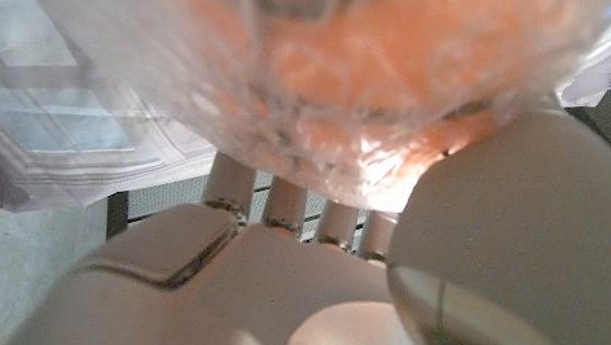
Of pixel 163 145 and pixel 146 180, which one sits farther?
pixel 146 180

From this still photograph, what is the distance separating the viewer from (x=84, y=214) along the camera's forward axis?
1.182 metres

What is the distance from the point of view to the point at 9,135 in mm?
501

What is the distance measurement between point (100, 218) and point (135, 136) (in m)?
0.974

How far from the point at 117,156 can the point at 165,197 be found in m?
0.864

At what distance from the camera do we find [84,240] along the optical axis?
1.151 meters

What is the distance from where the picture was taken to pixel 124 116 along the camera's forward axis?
457mm

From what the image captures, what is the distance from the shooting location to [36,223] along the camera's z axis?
3.132ft

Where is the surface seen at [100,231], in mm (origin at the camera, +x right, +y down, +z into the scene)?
(-794, 216, 1248)

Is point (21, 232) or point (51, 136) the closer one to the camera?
point (51, 136)

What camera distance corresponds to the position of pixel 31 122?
47.7 centimetres

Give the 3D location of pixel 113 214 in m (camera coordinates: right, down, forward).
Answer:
(-0.799, 0.167, 1.334)

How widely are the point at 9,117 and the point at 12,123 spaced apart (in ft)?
0.039

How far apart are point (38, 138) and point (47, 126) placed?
0.117 feet

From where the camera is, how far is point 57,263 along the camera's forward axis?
3.281 feet

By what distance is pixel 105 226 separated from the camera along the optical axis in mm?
1287

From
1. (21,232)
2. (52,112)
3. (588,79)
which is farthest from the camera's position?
(21,232)

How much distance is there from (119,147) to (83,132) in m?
0.047

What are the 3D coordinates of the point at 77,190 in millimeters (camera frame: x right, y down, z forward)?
(-412, 31, 588)

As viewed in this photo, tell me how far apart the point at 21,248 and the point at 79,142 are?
616 millimetres

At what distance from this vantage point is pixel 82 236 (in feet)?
3.725

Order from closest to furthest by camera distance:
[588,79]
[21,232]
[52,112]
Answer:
[52,112] < [588,79] < [21,232]

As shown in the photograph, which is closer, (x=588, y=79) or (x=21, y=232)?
(x=588, y=79)
